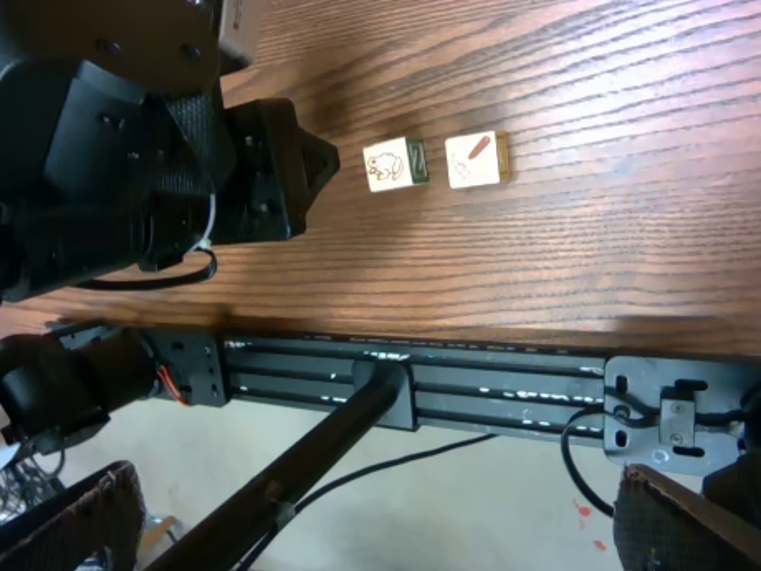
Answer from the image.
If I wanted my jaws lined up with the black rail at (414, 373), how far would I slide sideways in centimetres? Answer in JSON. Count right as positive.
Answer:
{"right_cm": 2.6}
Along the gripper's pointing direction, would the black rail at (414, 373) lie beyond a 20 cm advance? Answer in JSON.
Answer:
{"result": true}
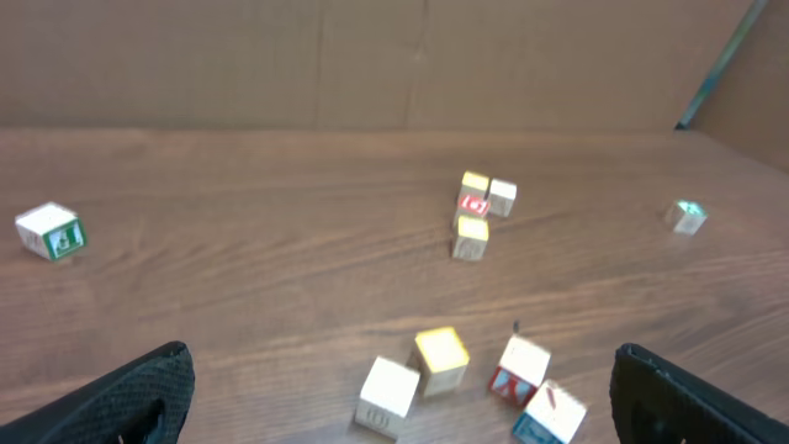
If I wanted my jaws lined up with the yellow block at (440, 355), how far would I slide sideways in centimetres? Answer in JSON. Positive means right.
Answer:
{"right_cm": 3.1}
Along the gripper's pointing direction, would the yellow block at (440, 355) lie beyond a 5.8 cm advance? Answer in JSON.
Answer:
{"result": true}
